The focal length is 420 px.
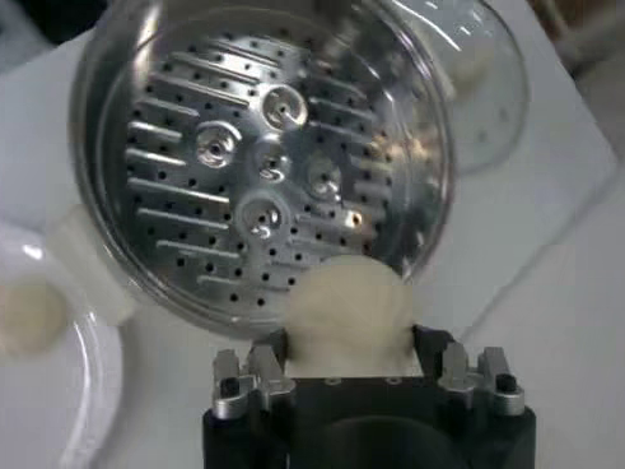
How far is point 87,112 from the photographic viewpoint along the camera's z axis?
29.0cm

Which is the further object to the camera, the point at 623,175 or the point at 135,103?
the point at 623,175

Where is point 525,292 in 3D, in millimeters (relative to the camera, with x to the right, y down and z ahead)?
(303, 82, 579)

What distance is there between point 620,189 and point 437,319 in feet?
1.246

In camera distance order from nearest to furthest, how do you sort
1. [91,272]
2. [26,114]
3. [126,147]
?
[91,272], [126,147], [26,114]

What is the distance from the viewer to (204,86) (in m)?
0.375

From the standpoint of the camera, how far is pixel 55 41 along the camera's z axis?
0.926 meters

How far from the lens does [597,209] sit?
64.3 cm

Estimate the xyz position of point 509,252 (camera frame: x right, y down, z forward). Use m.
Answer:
(0.307, 0.029, 0.635)

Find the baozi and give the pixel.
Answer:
[348,309]

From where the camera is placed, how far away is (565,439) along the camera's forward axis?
13.76 inches

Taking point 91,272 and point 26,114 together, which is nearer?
point 91,272

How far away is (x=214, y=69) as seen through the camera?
14.92 inches

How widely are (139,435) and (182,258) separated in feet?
0.806

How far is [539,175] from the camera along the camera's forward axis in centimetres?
66.4

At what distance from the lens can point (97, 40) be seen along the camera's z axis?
28.4 cm

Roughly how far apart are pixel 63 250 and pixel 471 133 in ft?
1.819

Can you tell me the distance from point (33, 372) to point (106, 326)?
8.4cm
